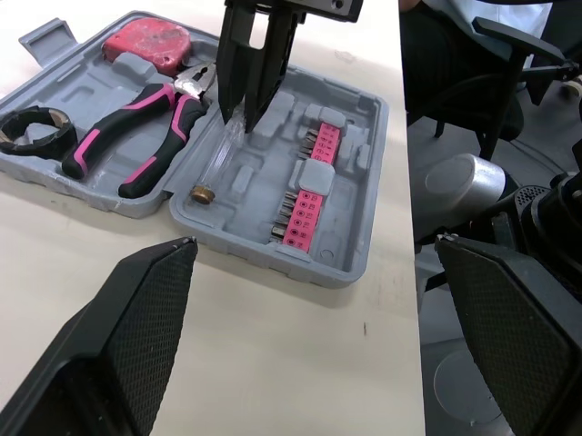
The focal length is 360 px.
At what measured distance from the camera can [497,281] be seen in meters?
0.073

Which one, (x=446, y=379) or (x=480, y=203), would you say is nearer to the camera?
(x=446, y=379)

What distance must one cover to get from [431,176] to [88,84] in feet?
1.202

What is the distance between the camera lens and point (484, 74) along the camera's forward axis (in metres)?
0.910

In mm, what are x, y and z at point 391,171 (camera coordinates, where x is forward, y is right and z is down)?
(286, 82, -38)

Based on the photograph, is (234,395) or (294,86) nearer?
(234,395)

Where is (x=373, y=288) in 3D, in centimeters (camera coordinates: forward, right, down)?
(21.9, 5.1, 4.3)

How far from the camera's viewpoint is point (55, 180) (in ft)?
0.654

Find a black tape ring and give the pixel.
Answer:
[36, 132]

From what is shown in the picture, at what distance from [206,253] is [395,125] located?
21.3 centimetres

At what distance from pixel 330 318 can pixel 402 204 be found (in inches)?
4.43

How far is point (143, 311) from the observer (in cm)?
6.8

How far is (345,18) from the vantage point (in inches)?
7.05

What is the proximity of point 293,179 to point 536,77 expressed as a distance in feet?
3.042

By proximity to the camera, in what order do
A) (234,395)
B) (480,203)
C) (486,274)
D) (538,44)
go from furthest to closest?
1. (538,44)
2. (480,203)
3. (234,395)
4. (486,274)

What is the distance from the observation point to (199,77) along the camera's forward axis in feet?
0.932

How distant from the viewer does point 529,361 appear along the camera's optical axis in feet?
0.212

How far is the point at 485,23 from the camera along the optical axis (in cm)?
81.2
